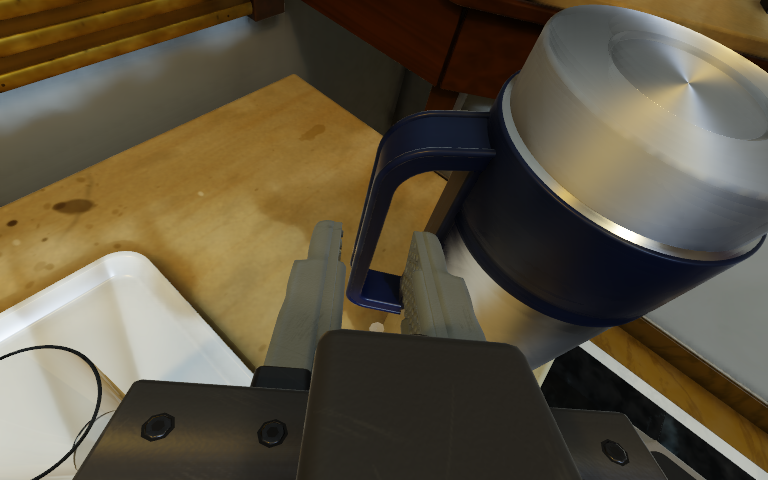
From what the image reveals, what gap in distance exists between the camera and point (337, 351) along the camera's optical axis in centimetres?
5.1

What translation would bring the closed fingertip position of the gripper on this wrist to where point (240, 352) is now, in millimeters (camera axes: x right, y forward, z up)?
(-121, 176, -92)

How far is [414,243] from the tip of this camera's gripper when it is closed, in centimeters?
2.1

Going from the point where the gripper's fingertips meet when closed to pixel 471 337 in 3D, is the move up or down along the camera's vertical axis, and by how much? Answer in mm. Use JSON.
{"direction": "down", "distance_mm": 20}

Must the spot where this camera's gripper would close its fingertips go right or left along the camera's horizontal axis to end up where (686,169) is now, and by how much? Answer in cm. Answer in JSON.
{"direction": "right", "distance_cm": 8.3}

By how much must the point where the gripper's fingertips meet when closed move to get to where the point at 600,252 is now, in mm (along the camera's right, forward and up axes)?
(75, -33, 2)

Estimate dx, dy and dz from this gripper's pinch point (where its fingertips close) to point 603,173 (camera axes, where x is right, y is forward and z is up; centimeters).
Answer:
(6.9, -4.6, 2.6)

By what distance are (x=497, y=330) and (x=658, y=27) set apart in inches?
5.59

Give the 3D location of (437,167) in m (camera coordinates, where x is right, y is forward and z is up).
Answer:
(0.021, 0.152, 0.029)

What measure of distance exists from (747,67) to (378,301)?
20.9cm

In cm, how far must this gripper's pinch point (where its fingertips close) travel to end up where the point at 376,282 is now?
10.7

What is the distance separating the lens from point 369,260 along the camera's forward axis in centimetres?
21.3

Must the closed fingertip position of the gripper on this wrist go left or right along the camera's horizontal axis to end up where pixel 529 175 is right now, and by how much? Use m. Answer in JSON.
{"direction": "right", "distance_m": 0.053}

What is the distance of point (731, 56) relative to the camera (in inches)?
5.78

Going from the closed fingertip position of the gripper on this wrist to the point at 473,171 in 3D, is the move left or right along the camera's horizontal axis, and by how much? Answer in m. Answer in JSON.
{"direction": "right", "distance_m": 0.041}

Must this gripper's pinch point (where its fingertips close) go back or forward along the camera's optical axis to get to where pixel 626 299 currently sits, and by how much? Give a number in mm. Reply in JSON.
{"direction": "back", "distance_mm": 19}

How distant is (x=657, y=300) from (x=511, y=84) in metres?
0.100

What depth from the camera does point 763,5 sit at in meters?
0.447

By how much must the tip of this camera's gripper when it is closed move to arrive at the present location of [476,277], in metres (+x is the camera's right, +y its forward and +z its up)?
(0.047, 0.017, -0.011)

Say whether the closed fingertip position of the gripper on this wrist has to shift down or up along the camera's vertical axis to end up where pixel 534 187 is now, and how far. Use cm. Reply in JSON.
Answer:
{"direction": "up", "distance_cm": 2.4}
